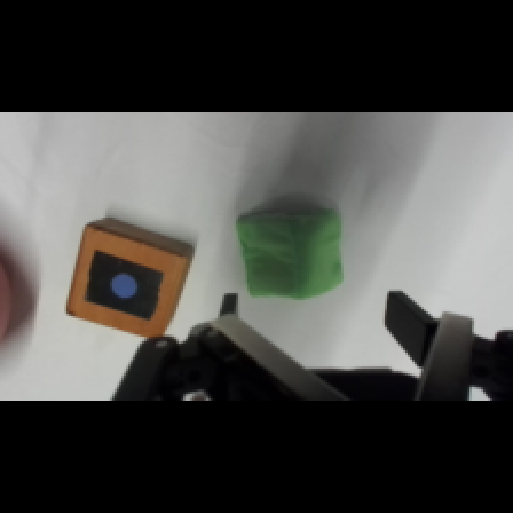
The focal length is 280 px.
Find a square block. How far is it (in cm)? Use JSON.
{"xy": [129, 278], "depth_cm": 23.9}
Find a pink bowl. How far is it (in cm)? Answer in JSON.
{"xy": [3, 285], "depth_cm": 24.5}
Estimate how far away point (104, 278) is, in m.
0.238
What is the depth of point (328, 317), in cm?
29.8
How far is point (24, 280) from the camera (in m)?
0.273
